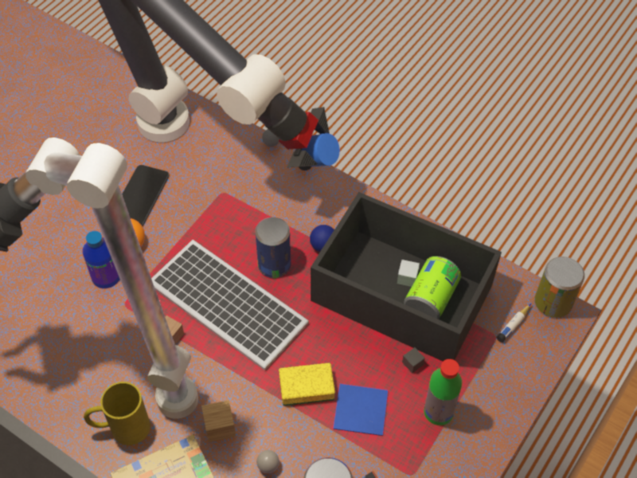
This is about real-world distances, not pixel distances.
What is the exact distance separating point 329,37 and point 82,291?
5.659ft

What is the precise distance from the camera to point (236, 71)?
173.2 cm

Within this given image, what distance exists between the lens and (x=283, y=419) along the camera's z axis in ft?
5.75

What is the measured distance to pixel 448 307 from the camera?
6.185 ft

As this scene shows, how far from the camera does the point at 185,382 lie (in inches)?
67.64

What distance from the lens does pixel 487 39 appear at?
334.7 cm

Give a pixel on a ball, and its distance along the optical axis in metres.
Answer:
(320, 237), 1.918 metres

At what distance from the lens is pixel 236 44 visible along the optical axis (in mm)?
3326

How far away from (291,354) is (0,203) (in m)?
0.63

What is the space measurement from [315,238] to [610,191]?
4.555ft

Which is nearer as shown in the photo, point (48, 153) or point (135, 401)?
point (48, 153)

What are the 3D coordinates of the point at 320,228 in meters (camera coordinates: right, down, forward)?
(0.004, -0.021, 1.928)

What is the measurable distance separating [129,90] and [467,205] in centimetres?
116.3

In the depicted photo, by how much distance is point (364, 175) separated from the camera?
3000mm

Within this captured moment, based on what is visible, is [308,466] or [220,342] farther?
[220,342]

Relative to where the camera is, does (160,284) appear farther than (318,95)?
No

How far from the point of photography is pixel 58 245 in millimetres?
1967

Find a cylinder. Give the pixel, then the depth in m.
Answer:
(323, 149), 1.856 m

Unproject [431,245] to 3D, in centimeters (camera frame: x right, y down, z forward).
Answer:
(22.2, 1.3, 189.8)
